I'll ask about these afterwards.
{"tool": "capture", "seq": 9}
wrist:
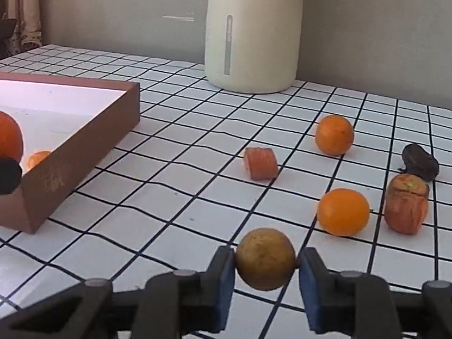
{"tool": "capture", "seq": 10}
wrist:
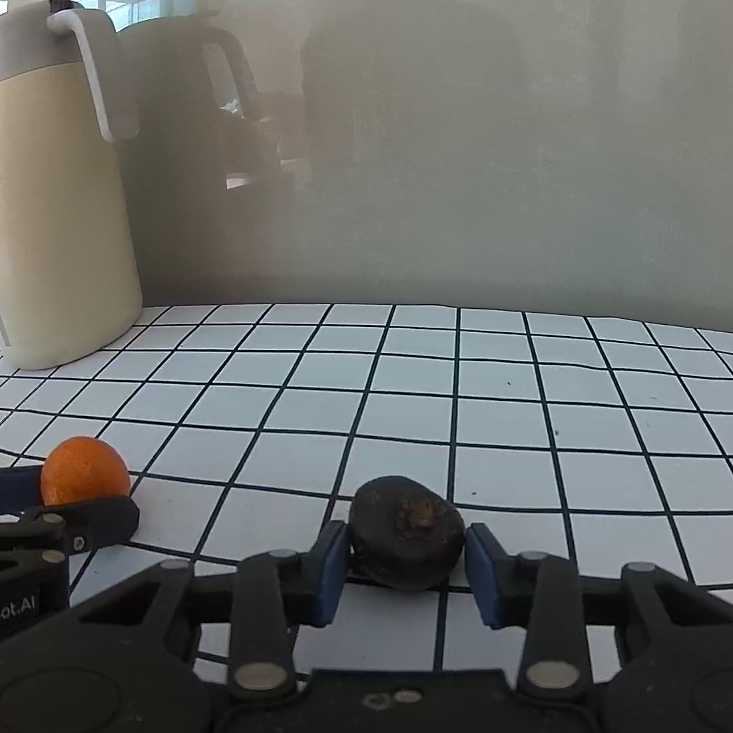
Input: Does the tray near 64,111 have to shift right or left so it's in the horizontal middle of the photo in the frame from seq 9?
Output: right
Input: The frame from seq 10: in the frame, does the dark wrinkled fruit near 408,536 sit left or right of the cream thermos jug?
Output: right
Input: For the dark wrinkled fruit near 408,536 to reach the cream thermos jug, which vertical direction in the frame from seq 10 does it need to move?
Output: up
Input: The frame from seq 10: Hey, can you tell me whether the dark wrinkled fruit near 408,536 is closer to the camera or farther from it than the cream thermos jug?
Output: closer
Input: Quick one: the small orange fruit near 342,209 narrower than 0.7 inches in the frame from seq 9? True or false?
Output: false
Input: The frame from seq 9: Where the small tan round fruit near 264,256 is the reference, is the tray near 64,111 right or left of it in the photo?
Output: left
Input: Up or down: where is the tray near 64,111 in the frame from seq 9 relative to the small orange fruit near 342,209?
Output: up
